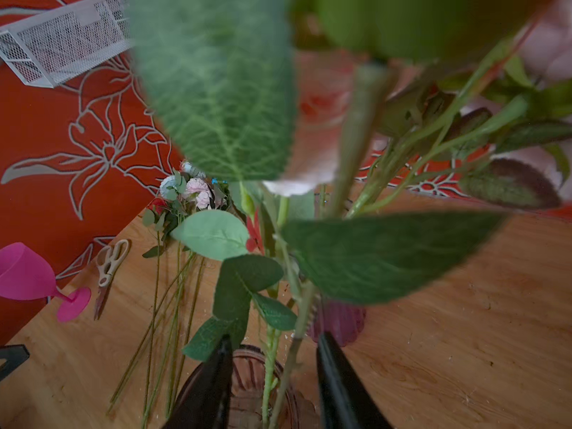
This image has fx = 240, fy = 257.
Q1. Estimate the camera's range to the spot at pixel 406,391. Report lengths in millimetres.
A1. about 336 millimeters

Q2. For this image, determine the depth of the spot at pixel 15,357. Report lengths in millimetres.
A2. about 239 millimeters

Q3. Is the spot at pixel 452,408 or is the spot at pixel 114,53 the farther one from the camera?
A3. the spot at pixel 114,53

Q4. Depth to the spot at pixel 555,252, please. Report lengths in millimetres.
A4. about 416 millimeters

